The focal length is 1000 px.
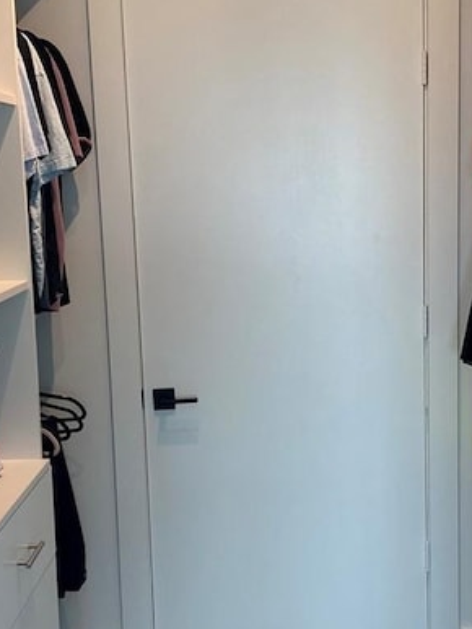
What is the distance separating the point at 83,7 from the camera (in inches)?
116

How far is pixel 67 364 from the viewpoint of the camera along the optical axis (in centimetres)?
307

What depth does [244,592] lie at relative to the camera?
10.3 feet

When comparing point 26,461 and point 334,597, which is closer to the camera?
point 26,461

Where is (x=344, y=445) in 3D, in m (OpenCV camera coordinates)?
(0.34, 0.41, 3.08)

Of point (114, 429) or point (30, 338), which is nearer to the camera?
point (30, 338)

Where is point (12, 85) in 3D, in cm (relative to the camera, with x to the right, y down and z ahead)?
(-51, -52, 234)

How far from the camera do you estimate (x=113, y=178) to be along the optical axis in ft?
9.80

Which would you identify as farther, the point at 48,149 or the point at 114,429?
the point at 114,429

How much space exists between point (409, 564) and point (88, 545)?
3.31ft

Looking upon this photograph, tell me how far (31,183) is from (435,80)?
1.19 meters

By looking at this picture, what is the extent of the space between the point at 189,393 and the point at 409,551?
0.85 metres

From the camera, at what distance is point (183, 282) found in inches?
120

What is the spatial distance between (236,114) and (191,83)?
0.52ft

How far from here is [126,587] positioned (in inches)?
124

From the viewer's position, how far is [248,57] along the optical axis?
295 cm

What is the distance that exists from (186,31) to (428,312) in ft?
3.57

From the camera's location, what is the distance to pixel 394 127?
295cm

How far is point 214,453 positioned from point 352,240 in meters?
0.78

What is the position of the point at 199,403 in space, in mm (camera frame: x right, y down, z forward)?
(-111, 273, 3081)

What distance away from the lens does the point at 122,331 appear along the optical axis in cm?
304
